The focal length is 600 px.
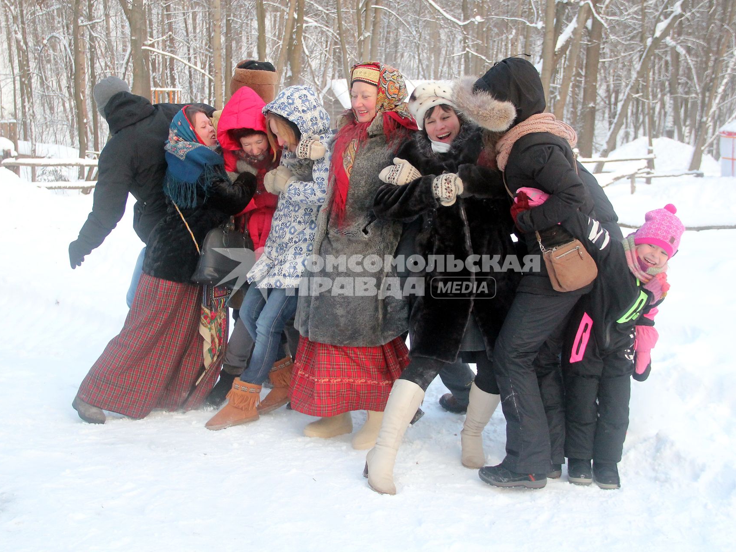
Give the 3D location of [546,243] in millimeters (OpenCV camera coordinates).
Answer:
(719, -131, 2414)

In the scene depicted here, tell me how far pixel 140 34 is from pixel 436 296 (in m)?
9.95

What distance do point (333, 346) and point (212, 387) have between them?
0.92 m

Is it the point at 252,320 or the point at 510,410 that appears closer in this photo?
the point at 510,410

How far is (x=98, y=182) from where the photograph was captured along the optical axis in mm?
3164

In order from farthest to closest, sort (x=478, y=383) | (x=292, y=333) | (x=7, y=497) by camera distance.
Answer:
(x=292, y=333) → (x=478, y=383) → (x=7, y=497)

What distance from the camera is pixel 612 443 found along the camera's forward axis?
253 centimetres

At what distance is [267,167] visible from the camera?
334 cm

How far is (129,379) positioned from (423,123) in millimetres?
2021

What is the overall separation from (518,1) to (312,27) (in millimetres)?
6878

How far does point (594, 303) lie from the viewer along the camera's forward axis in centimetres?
255

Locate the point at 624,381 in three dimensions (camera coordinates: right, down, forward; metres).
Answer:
(1.10, 0.45, 2.57)

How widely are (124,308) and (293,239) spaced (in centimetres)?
266

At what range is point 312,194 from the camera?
2947mm

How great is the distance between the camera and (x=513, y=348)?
252cm

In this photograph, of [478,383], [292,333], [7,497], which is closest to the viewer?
[7,497]

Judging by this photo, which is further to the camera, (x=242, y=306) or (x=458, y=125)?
(x=242, y=306)

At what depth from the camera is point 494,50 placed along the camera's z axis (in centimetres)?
2564

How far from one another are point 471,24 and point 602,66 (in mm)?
11069

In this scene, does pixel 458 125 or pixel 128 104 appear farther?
pixel 128 104

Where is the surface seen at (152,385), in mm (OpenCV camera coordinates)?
(-1159, 591, 3253)

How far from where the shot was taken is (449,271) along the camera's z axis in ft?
8.55

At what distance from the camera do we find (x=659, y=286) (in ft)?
8.11
